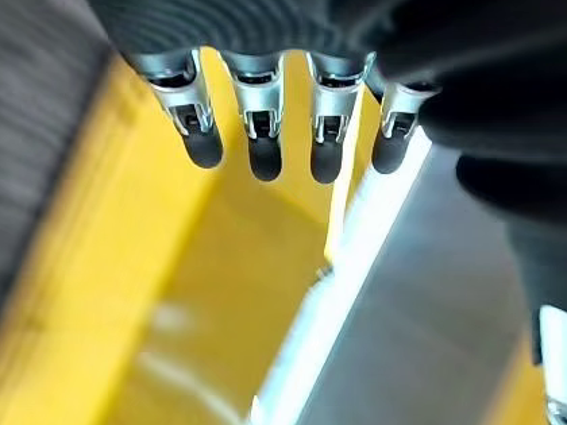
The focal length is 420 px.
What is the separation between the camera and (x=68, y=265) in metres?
0.47

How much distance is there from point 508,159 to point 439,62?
0.03m

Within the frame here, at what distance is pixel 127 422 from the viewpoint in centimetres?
55.9

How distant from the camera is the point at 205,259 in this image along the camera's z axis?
1.890 ft

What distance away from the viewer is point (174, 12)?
9.9cm

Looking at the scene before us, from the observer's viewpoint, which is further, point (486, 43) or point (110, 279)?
point (110, 279)

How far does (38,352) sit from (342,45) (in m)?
0.50

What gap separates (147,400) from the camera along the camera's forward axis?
57.3 cm

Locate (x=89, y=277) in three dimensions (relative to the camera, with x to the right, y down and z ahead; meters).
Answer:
(-0.221, 0.075, 0.478)

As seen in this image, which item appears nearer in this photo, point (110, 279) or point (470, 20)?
point (470, 20)

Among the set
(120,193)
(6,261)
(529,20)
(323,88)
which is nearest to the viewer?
(529,20)

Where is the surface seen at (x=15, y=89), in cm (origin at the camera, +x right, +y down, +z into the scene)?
(-33.5, -15.1, 55.9)

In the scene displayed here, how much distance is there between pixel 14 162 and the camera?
57.7 centimetres

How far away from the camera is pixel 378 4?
7.0 centimetres

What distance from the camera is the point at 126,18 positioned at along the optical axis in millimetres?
105

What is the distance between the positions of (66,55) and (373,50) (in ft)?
1.98

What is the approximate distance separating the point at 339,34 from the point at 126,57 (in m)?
0.07

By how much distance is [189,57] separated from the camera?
5.13 inches

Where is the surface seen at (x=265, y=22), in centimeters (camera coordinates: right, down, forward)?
(-0.4, -4.1, 9.8)

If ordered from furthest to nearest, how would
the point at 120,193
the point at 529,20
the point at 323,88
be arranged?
the point at 120,193, the point at 323,88, the point at 529,20

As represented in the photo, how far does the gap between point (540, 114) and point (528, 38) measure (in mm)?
14

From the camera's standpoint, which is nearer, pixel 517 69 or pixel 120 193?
pixel 517 69
